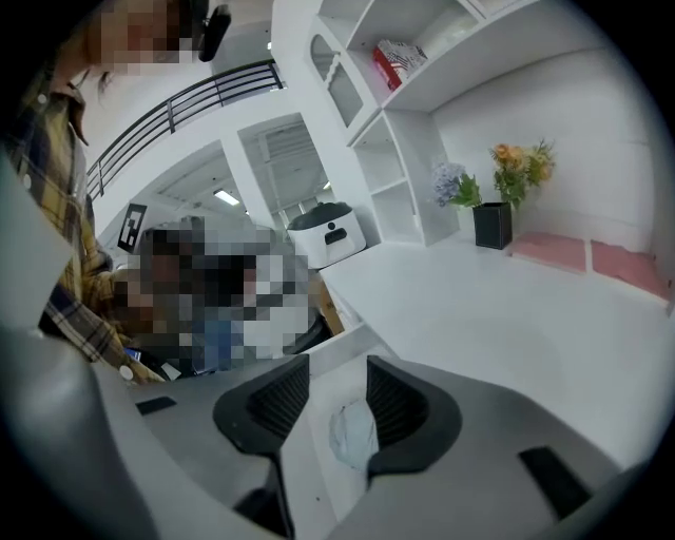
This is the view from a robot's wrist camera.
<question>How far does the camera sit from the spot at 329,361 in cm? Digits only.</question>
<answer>35.7</answer>
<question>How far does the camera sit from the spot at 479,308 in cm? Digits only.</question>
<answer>21.2</answer>
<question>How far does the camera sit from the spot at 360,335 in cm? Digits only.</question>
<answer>36.7</answer>
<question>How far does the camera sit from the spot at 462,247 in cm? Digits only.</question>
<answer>41.9</answer>
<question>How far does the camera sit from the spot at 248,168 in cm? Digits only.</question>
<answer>139.2</answer>
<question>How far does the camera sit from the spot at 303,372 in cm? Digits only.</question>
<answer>9.4</answer>
